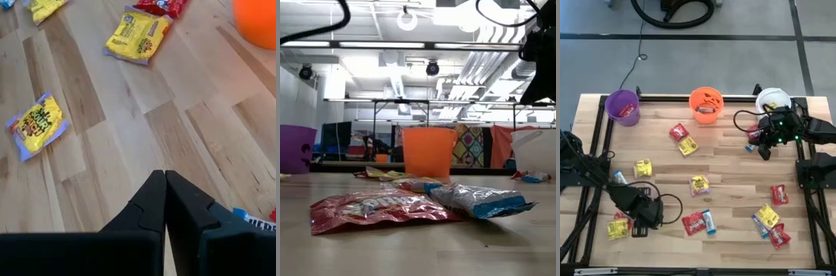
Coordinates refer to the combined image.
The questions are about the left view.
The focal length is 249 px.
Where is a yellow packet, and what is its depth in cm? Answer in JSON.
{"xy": [37, 126], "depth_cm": 32.5}
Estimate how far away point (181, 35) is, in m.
0.334
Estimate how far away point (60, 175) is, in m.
0.299
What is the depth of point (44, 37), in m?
0.414
